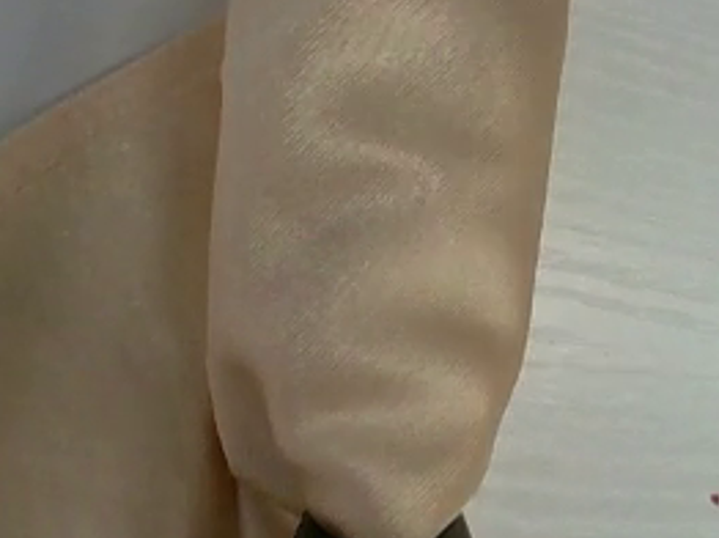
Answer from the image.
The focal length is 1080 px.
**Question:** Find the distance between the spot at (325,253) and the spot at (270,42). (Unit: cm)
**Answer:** about 2.7 cm

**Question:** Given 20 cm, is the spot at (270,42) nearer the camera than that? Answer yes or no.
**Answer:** yes

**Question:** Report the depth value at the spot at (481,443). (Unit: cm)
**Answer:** about 13.7 cm

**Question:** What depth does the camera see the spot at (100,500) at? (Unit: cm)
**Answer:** about 14.6 cm

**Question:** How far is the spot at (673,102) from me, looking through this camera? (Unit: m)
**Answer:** about 0.183 m

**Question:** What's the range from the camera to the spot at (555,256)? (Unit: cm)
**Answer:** about 17.3 cm

